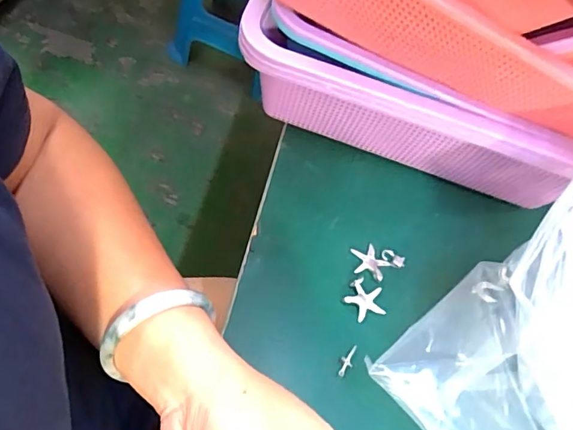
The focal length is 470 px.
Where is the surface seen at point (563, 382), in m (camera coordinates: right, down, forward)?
(0.152, 0.094, 0.285)

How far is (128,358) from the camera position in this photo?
24.0 centimetres

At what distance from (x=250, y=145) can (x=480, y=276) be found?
1.012 metres

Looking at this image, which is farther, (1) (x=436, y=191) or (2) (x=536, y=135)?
(1) (x=436, y=191)

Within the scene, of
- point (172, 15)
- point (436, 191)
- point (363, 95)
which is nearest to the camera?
point (363, 95)

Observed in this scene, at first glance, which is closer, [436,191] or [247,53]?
[247,53]

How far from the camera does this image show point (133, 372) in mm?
239

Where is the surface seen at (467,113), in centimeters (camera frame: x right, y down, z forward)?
(11.8, -6.7, 33.1)

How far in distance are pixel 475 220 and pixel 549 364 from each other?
14.5 cm

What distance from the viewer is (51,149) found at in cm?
27.7

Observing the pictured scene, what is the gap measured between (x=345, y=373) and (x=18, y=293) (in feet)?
0.689

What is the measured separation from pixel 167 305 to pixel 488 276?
215mm

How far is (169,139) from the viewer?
4.118 feet

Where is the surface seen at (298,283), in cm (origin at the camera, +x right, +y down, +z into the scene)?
(0.7, 4.9, 33.8)

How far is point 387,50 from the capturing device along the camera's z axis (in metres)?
0.332

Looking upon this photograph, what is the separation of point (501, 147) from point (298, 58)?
0.146m

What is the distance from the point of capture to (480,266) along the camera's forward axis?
330 millimetres

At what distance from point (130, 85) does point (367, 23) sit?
1136 mm

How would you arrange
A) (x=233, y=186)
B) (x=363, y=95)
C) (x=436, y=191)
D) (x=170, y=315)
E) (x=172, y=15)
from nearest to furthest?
(x=170, y=315) → (x=363, y=95) → (x=436, y=191) → (x=233, y=186) → (x=172, y=15)

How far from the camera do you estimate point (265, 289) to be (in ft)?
1.088

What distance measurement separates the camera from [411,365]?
0.283 metres

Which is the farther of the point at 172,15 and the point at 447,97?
the point at 172,15

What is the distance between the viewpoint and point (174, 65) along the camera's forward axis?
4.513 ft
